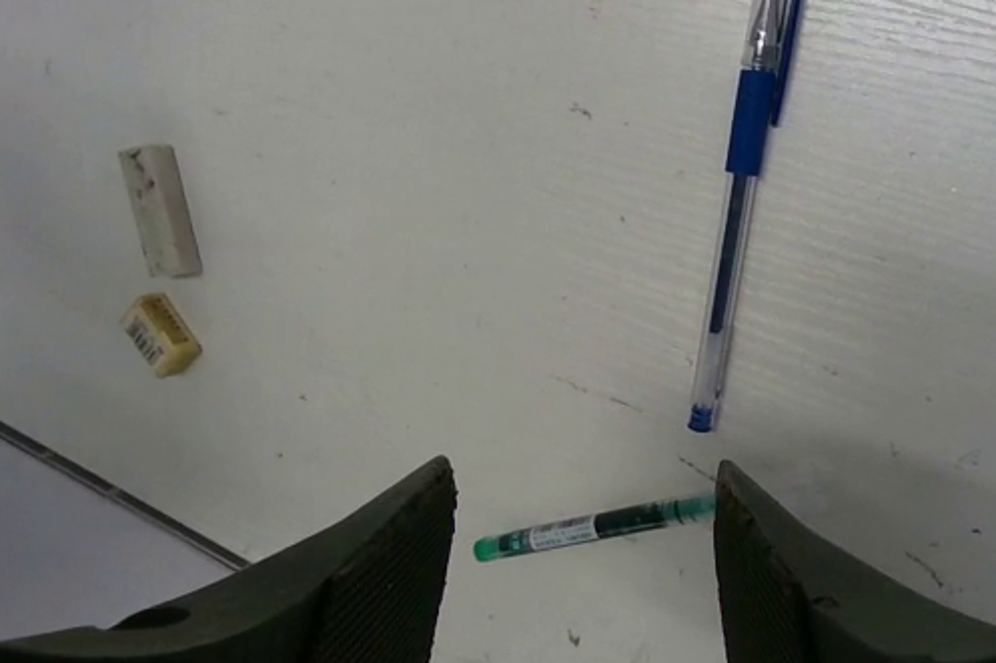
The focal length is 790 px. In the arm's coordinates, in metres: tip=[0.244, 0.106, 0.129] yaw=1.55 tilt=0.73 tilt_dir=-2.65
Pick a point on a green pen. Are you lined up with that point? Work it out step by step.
Green pen: at (586, 531)
Spot straight below the gripper: (744, 350)
Error right in the picture: about -0.055 m
Error up in the picture: about -0.072 m
Picture right, in the arm's axes = (cos(yaw), sin(yaw)) = (cos(1.55), sin(1.55)) = (0.021, 1.000)
Picture up, in the arm's axes = (-sin(yaw), cos(yaw)) = (-1.000, 0.021)
Move = error right * picture right + error up * picture up = -0.055 * (0.021, 1.000) + (-0.072) * (-1.000, 0.021) = (0.071, -0.057) m
Target = tip + move = (0.244, 0.106) + (0.071, -0.057) = (0.315, 0.049) m
Distance to move = sqrt(0.071^2 + (-0.057)^2) = 0.091 m
Lined up (within 0.02 m)? 0.091 >= 0.02, so no
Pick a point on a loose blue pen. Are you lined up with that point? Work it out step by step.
Loose blue pen: at (740, 197)
Spot straight below the gripper: (744, 350)
Error right in the picture: about -0.002 m
Error up in the picture: about 0.049 m
Picture right, in the arm's axes = (cos(yaw), sin(yaw)) = (cos(1.55), sin(1.55)) = (0.021, 1.000)
Picture up, in the arm's axes = (-sin(yaw), cos(yaw)) = (-1.000, 0.021)
Move = error right * picture right + error up * picture up = -0.002 * (0.021, 1.000) + 0.049 * (-1.000, 0.021) = (-0.049, -0.001) m
Target = tip + move = (0.244, 0.106) + (-0.049, -0.001) = (0.195, 0.105) m
Distance to move = sqrt((-0.049)^2 + (-0.001)^2) = 0.049 m
Lined up (within 0.02 m)? 0.049 >= 0.02, so no
